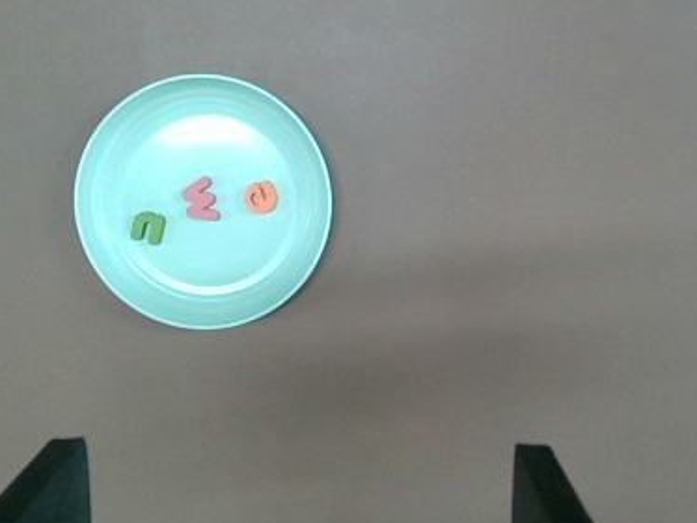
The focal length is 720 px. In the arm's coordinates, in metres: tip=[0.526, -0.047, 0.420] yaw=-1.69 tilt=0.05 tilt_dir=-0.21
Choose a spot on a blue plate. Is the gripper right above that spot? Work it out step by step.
Blue plate: at (204, 198)
Where the gripper would land: (334, 237)
Offset right in the picture ≈ -0.103 m
Offset up in the picture ≈ 0.034 m
Picture right, in the arm's axes = (cos(yaw), sin(yaw)) = (cos(-1.69), sin(-1.69)) = (-0.119, -0.993)
Picture up, in the arm's axes = (-sin(yaw), cos(yaw)) = (0.993, -0.119)
Move = offset right × picture right + offset up × picture up = -0.103 × (-0.119, -0.993) + 0.034 × (0.993, -0.119) = (0.046, 0.098) m
New position = tip + move = (0.526, -0.047) + (0.046, 0.098) = (0.572, 0.051) m
Distance to move = √(0.046² + 0.098²) = 0.108 m
Lined up (within 0.02 m)? 0.108 ≥ 0.02, so no
